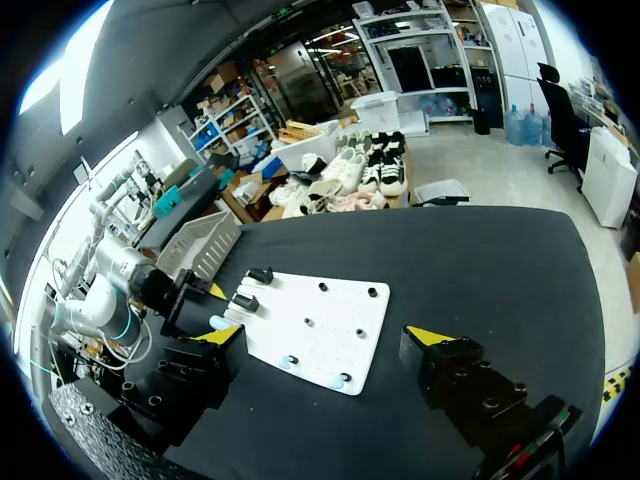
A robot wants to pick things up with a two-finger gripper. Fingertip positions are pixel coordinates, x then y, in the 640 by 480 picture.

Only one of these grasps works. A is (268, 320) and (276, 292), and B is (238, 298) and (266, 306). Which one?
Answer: B

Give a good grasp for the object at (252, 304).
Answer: [[243, 322], [255, 289]]

